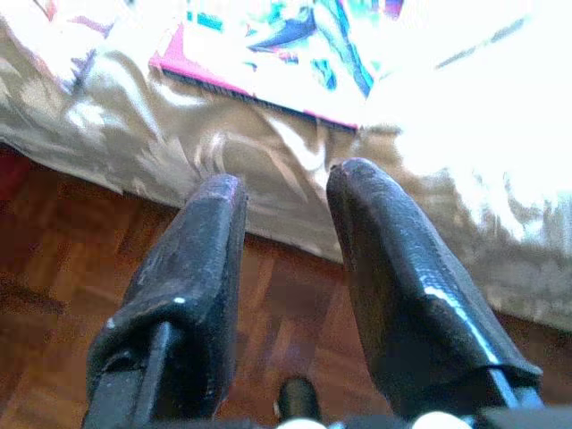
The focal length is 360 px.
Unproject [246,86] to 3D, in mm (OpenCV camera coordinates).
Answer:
(-39, -120, 347)

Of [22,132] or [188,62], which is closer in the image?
[188,62]

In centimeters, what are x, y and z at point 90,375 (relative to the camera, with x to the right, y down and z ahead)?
(-3.4, 2.9, 6.3)

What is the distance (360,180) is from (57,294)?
3.102 feet

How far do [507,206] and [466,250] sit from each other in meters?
0.068

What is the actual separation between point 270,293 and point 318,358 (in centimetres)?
15.8

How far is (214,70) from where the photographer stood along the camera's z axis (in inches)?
13.91

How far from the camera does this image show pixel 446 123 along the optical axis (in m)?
0.340

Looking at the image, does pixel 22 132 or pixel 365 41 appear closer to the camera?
pixel 365 41

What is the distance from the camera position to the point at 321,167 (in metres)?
0.366

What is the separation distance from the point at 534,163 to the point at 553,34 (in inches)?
5.35

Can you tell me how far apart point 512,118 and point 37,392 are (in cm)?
101.6

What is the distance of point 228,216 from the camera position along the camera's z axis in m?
0.070

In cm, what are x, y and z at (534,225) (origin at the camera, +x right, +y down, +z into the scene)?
(24.4, 1.4, 35.5)

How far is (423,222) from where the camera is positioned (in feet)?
0.219

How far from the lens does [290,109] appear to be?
344 millimetres

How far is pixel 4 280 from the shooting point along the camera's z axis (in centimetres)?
84.7

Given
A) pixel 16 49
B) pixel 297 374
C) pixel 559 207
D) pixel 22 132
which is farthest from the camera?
pixel 297 374

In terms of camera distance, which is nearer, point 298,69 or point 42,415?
point 298,69

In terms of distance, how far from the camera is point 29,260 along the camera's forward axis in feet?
2.786

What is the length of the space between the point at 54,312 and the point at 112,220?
0.244 metres

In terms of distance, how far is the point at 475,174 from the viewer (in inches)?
13.59

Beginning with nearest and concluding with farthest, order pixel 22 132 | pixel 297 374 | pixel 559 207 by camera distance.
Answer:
pixel 559 207, pixel 22 132, pixel 297 374
